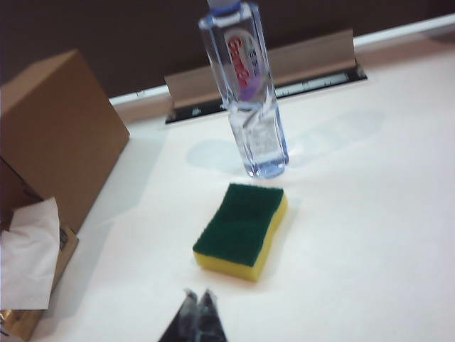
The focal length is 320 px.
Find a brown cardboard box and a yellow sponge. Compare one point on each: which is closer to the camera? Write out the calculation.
Brown cardboard box: pixel (53, 128), depth ≈ 43.2 cm
Yellow sponge: pixel (242, 229), depth ≈ 33.9 cm
Comparison: 33.9 < 43.2
Answer: yellow sponge
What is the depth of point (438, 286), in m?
0.270
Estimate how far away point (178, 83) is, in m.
0.660
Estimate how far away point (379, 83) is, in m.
0.526
